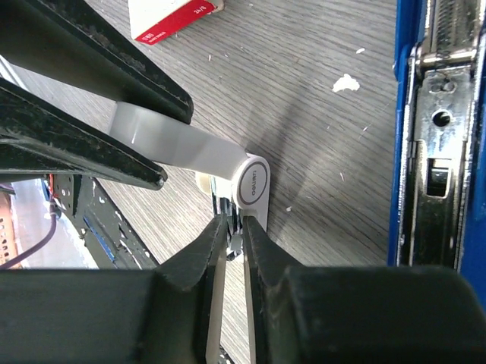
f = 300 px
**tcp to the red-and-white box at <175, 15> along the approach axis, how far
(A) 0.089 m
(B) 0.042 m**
(A) 0.089 m

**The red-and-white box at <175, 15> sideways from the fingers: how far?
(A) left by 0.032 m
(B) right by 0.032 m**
(A) left by 0.032 m

